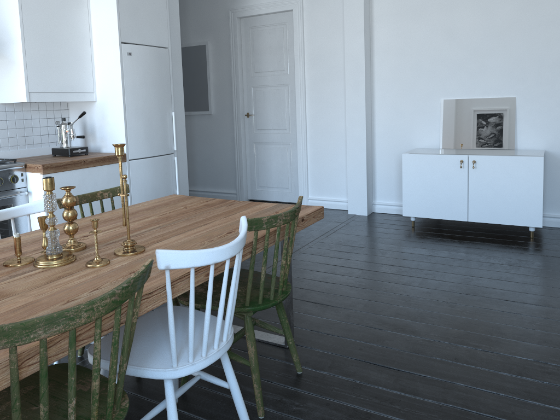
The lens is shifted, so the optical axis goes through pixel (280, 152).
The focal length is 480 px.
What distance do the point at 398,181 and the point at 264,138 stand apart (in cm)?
179

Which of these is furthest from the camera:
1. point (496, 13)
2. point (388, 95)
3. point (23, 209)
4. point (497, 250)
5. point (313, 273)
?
point (388, 95)

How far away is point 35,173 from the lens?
136 inches

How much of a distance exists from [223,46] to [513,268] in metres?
4.27

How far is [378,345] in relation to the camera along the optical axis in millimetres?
2473

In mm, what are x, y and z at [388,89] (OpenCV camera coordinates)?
(1176, -684, 5216)

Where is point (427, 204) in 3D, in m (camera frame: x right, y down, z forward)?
(1.41, 0.49, 4.58)

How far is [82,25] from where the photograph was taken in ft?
13.3

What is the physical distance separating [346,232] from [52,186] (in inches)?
131

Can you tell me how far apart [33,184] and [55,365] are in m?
2.27

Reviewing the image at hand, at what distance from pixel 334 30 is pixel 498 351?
3910 millimetres

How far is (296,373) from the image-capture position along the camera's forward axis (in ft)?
7.35

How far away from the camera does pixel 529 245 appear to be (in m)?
4.02

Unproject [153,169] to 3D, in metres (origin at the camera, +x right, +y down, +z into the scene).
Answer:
(-1.14, 0.16, 4.35)

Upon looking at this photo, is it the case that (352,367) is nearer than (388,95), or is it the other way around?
(352,367)

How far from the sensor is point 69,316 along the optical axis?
41.7 inches

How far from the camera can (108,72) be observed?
4110mm

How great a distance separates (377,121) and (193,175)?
2744mm

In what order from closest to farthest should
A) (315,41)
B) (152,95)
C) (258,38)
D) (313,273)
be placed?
(313,273) < (152,95) < (315,41) < (258,38)

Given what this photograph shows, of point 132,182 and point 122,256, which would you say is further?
point 132,182

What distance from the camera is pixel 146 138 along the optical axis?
427 cm

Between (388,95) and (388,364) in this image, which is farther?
(388,95)

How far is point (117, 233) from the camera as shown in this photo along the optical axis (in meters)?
2.09
